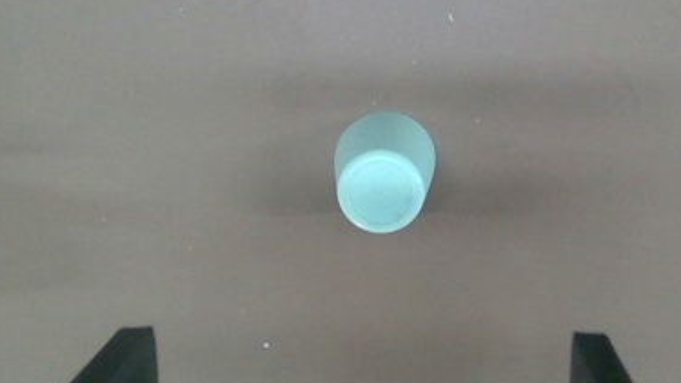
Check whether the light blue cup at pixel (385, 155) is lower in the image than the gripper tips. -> no
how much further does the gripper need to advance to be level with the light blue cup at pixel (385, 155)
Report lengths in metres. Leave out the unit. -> 0.28
